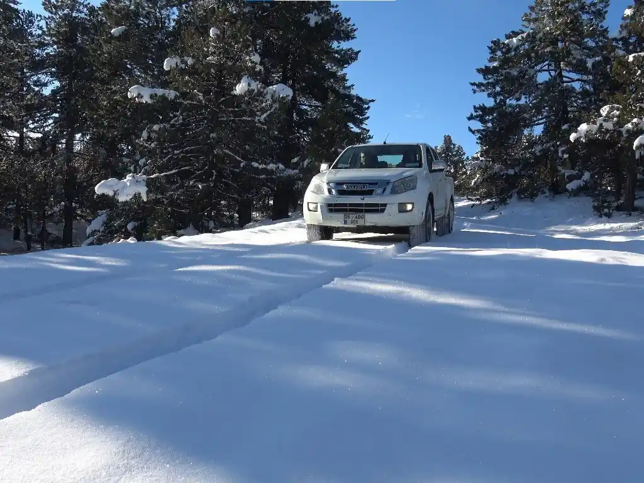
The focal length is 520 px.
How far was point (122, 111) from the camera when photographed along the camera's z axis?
20.9m

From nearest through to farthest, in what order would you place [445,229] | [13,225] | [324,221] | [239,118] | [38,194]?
[324,221] < [445,229] < [239,118] < [38,194] < [13,225]

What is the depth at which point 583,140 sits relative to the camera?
14.7m

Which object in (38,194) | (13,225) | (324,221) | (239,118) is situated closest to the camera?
(324,221)

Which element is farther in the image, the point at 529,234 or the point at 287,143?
the point at 287,143

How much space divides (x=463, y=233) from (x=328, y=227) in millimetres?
3554

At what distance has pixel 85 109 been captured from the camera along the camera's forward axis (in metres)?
25.3

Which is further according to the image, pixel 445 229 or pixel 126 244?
pixel 445 229

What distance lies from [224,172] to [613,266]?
16.9 meters

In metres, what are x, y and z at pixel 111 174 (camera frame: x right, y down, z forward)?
(-10.74, -3.41, 26.46)

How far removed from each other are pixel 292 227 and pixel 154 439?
9.84 metres

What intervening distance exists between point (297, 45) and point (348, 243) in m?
15.5

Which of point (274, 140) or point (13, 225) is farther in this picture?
point (13, 225)

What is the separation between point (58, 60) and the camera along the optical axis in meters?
27.8

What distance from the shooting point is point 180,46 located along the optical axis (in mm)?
19442

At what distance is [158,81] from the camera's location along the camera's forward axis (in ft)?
72.1

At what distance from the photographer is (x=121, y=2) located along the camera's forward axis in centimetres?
2572

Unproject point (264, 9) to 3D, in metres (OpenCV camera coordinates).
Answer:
(-2.27, -9.18, 20.57)

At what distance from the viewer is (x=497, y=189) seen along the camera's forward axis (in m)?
23.1

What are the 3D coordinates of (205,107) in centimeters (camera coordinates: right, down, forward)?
(-418, -484, 1876)

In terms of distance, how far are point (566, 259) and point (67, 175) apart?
91.3ft

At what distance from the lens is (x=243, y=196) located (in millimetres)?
20017

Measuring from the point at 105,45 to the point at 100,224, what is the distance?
8.37m
